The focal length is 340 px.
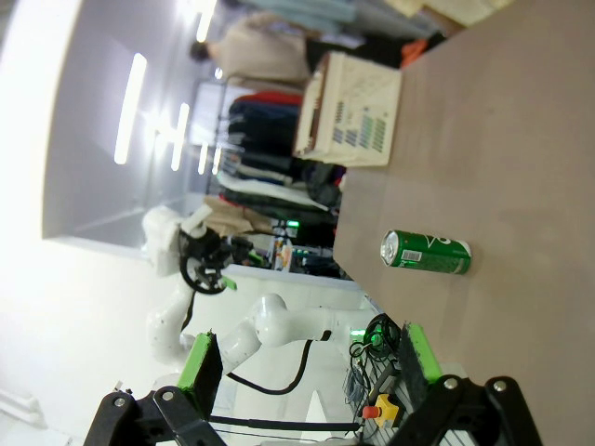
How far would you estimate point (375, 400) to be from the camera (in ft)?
2.585

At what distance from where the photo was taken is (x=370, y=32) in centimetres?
184.8

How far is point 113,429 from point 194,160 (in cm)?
436.7

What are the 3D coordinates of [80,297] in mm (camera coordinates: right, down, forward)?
(-1334, 405, 1704)

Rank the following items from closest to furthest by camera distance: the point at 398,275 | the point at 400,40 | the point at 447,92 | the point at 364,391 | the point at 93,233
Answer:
the point at 447,92, the point at 398,275, the point at 364,391, the point at 400,40, the point at 93,233

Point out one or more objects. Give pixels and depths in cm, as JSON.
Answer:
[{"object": "can", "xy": [427, 252], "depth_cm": 43.6}]

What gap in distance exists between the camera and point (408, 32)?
5.968 feet

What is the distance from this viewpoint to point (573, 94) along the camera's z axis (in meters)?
0.273

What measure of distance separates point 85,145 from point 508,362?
2951 mm

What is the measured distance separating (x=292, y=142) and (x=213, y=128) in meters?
2.325

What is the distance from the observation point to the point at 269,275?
1.885 metres

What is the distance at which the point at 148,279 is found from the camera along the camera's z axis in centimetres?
177.0

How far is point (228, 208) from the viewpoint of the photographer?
81.30 inches

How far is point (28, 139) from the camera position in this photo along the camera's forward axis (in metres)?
1.525

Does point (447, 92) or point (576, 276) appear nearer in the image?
point (576, 276)

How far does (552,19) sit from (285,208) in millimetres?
1762

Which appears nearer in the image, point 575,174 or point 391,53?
point 575,174

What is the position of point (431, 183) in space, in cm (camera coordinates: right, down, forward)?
(24.4, -8.8, 59.9)
